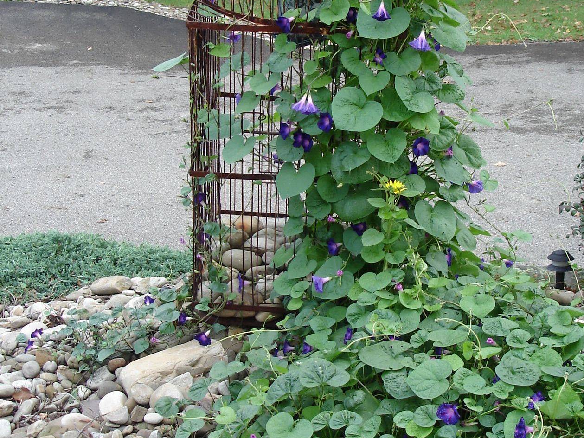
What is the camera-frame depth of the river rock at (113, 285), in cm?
408.6
